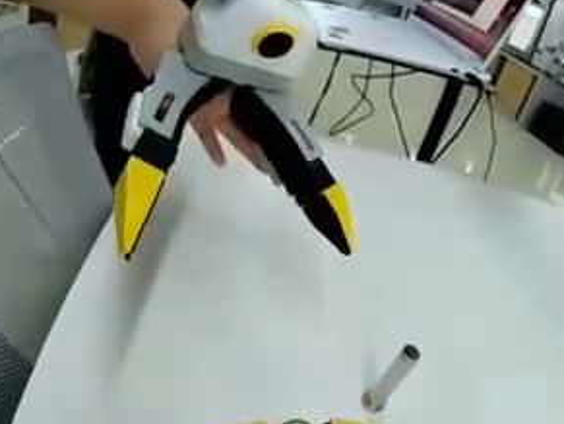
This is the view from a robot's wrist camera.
(1) Roughly how far is the surface at (88, 386) from the surface at (530, 151) in the actual scene? Use m.
Solution: 4.481 metres.
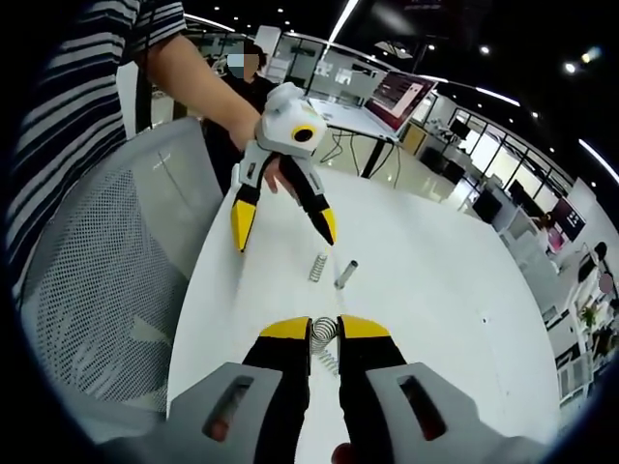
(2) Roughly how far is the surface at (341, 231) from the surface at (405, 100) in the actual scene? Use m.
Solution: 0.503 metres.
